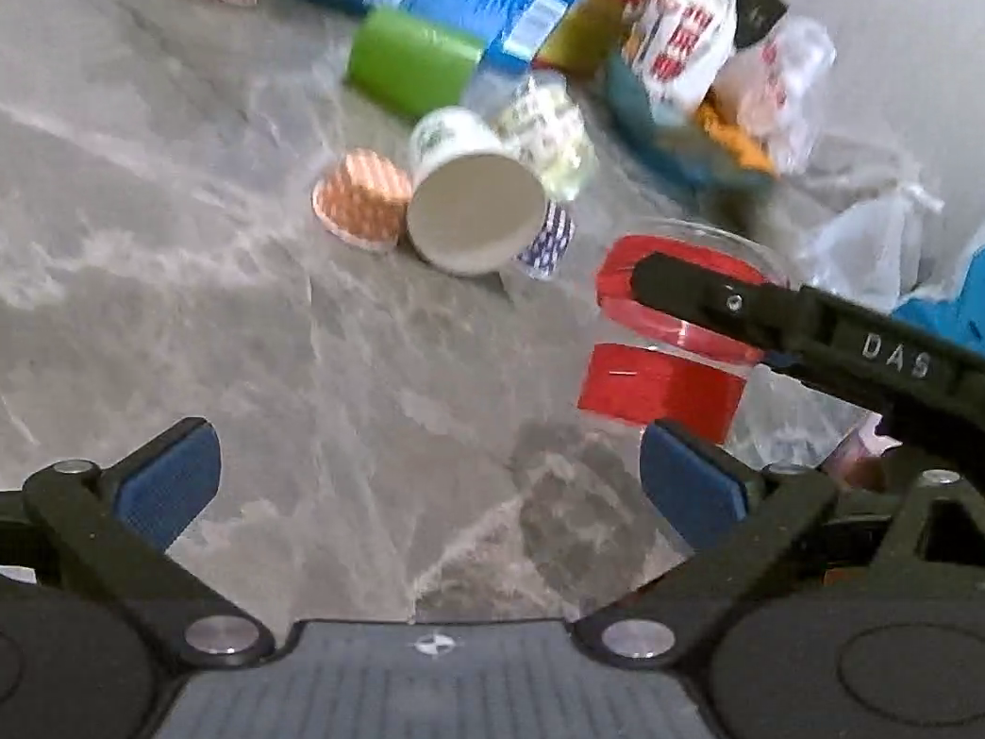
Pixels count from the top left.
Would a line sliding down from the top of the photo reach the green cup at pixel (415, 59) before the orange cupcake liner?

yes

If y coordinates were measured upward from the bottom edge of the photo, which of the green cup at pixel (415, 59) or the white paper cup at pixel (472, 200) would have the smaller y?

the white paper cup

